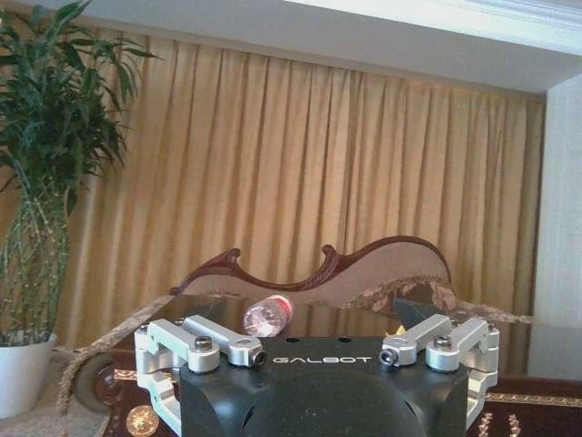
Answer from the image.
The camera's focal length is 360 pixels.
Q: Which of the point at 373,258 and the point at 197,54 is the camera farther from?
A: the point at 197,54
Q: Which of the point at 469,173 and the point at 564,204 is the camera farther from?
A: the point at 469,173
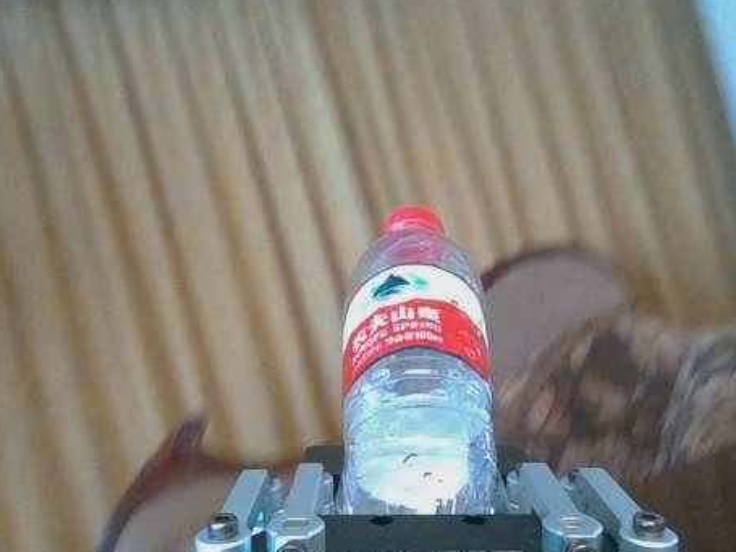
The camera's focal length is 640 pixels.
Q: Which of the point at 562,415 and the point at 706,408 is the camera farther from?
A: the point at 562,415
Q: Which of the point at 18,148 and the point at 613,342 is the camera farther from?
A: the point at 18,148
